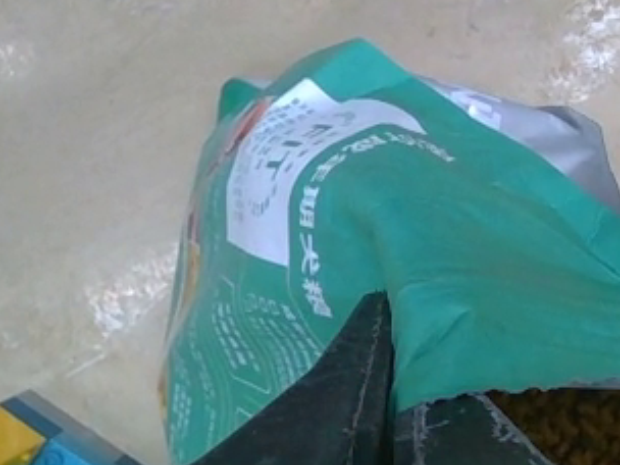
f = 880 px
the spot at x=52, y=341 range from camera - 0.512 meters
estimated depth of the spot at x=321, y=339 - 0.158 meters
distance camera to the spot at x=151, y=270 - 0.506 meters
